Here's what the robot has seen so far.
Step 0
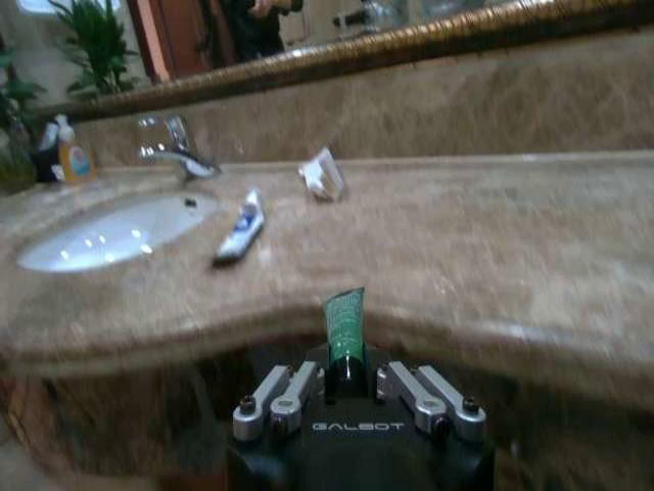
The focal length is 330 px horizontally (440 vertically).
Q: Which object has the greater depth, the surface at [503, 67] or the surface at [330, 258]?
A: The surface at [503, 67] is further.
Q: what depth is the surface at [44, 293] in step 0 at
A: Its depth is about 477 millimetres.
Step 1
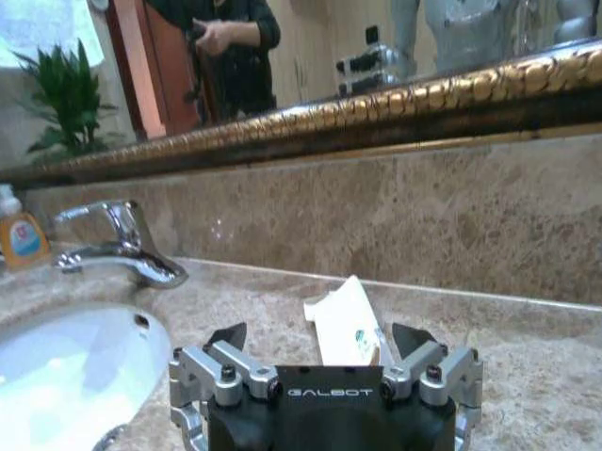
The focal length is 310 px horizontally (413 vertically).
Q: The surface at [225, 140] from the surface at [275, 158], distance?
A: 91 millimetres or so.
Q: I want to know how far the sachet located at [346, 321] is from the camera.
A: The camera is 298 millimetres from the sachet located at [346, 321].
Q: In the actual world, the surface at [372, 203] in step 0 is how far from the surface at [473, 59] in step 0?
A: About 249 millimetres apart.
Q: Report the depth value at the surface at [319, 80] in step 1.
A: Its depth is about 2569 millimetres.
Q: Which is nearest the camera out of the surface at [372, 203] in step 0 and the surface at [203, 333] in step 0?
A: The surface at [203, 333] in step 0, I think.
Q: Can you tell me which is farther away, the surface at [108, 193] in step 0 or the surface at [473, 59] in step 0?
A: The surface at [108, 193] in step 0 is further away.
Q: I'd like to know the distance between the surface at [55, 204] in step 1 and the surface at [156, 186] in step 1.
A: 520 millimetres
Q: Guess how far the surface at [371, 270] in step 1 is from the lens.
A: About 397 millimetres from the camera.
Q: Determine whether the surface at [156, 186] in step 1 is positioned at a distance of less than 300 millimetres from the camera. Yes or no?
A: No
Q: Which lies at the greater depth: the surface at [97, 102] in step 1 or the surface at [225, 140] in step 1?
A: The surface at [97, 102] in step 1 lies farther out.
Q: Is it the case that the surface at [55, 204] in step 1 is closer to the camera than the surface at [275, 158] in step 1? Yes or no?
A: No
